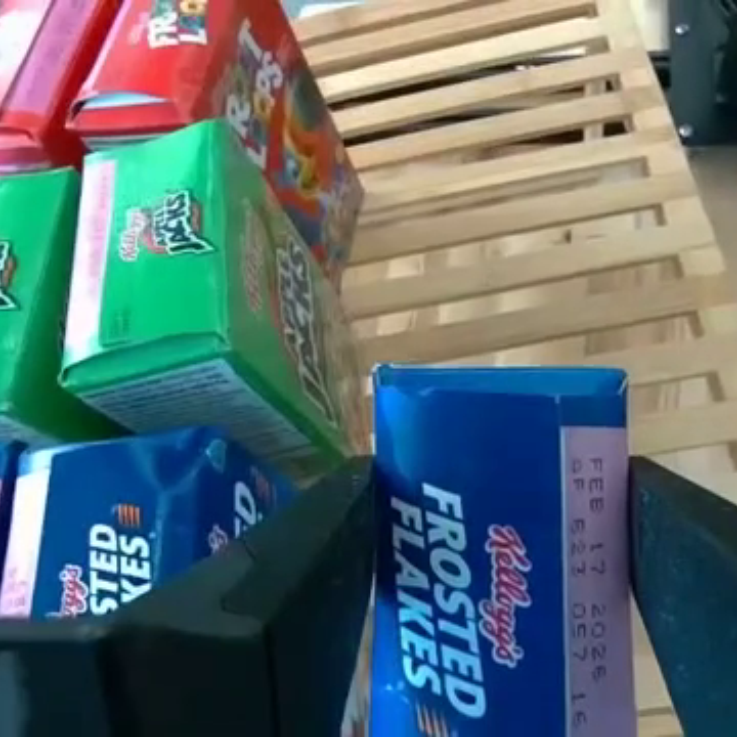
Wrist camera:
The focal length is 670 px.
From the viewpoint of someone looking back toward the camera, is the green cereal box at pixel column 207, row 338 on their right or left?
Right

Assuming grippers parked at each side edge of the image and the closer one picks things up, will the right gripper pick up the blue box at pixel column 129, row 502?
No

